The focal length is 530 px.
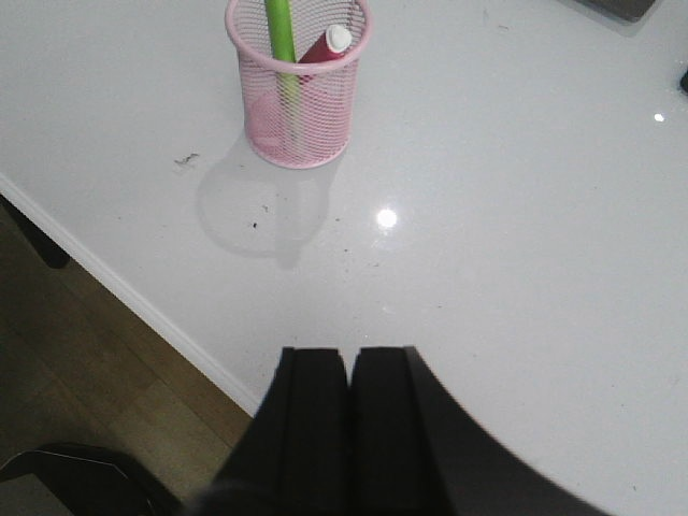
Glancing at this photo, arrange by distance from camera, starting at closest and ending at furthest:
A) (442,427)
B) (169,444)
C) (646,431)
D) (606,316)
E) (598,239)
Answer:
(442,427) < (646,431) < (606,316) < (598,239) < (169,444)

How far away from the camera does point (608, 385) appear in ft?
1.097

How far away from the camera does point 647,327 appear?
35.5cm

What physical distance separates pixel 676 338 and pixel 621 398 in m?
0.063

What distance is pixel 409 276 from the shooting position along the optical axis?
0.360 m

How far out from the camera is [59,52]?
43.4cm

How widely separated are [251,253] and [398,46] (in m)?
0.238

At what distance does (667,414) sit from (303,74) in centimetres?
30.1

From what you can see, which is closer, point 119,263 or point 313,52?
point 313,52

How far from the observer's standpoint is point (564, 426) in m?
0.320

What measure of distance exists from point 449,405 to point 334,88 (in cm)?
27.0

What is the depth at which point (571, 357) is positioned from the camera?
34.1cm

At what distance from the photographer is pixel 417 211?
1.266 ft

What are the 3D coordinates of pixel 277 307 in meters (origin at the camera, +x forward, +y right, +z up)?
(0.343, -0.041, -0.040)

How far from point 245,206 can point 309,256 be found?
0.196ft

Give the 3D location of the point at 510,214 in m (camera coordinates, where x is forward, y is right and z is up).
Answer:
(0.391, 0.125, 0.023)

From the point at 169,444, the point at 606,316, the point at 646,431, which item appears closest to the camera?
the point at 646,431

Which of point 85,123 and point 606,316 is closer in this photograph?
point 606,316

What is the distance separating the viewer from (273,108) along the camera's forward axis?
34.1 centimetres

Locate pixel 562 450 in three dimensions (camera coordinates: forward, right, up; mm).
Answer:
(313, 130, -121)

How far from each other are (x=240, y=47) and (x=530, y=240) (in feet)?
0.773

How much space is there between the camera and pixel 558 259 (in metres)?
0.375

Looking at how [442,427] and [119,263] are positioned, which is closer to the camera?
[442,427]
